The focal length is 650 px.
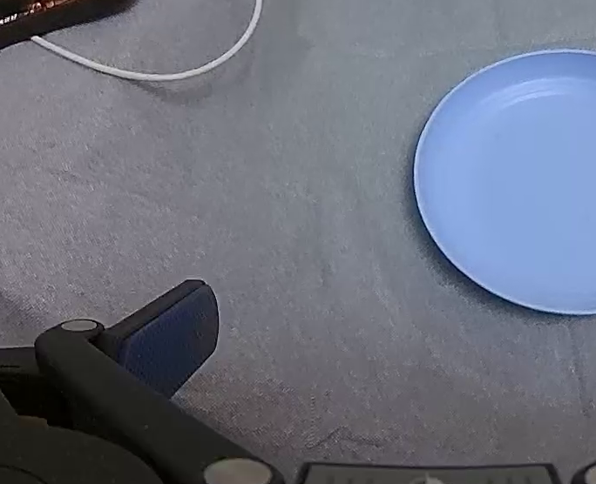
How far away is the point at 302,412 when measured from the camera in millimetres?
305

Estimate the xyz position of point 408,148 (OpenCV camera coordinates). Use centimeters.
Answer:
(7.1, -6.0, 41.2)

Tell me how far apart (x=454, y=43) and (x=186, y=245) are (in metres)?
0.273

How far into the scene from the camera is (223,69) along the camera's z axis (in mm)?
371

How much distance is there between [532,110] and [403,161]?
94 mm

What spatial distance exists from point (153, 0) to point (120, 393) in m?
0.310

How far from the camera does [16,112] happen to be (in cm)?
31.2

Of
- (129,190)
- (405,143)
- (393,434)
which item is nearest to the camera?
(129,190)

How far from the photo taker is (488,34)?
1.511 feet

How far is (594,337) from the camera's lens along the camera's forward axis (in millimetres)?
331

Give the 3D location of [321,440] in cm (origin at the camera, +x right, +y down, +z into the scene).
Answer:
(0.9, 9.8, 31.2)

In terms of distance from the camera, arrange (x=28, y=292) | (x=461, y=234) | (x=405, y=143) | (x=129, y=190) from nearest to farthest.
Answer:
(x=28, y=292), (x=129, y=190), (x=461, y=234), (x=405, y=143)

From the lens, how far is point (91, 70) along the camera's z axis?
32.3 cm

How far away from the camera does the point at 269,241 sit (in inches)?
13.48

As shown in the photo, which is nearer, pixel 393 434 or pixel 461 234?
pixel 393 434

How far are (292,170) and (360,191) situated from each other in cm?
4.5

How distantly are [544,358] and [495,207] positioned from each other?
0.099 m

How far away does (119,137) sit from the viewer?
31.4cm

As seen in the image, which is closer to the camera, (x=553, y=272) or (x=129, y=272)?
(x=129, y=272)

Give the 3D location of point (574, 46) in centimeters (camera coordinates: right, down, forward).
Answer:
(20.4, -14.3, 43.4)

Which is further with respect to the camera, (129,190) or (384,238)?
(384,238)

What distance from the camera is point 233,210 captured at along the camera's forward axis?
1.113 feet

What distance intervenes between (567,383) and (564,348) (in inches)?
0.81
